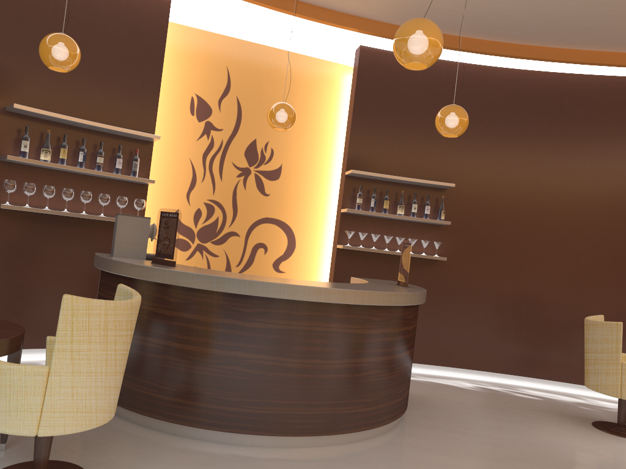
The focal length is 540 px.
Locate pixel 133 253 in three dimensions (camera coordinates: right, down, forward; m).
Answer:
(-1.42, 0.15, 4.30)

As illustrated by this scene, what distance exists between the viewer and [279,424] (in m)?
3.58

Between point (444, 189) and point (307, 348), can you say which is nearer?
point (307, 348)

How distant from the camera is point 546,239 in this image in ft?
21.4

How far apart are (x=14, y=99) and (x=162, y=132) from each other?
1787 millimetres

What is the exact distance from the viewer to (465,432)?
4.41 metres

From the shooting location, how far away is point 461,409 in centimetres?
510

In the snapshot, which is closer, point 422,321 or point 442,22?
point 442,22

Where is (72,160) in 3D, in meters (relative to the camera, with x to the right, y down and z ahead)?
(-2.31, -0.71, 5.19)

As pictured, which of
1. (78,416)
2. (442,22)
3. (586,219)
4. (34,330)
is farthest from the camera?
(586,219)

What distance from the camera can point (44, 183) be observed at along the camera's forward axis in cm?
506

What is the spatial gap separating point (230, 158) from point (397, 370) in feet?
11.9

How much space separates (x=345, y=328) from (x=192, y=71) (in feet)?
13.6

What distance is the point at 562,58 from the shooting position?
20.8 ft

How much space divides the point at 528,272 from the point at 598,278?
79 cm

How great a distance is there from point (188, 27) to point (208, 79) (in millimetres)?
639

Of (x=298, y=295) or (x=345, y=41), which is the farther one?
(x=345, y=41)

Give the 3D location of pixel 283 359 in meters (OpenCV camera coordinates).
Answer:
(-0.19, 0.83, 3.59)

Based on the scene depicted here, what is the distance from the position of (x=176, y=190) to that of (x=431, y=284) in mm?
3270

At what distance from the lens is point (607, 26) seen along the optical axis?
5663 mm

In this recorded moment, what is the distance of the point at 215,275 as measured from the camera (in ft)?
11.7

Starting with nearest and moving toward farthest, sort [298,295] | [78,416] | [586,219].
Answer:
[78,416] < [298,295] < [586,219]

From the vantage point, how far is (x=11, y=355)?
308 cm
